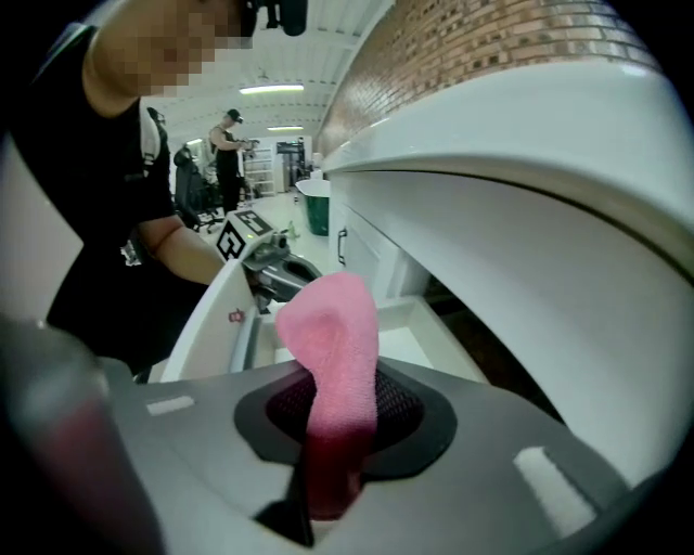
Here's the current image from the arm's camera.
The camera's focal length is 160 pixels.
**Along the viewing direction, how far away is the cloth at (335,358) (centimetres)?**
7.4 centimetres

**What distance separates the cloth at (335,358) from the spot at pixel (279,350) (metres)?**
0.171 metres

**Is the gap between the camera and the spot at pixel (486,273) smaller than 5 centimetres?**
No

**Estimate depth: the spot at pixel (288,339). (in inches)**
3.5 inches

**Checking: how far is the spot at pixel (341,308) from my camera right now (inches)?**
3.5 inches

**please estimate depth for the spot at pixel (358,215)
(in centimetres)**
36.9 centimetres

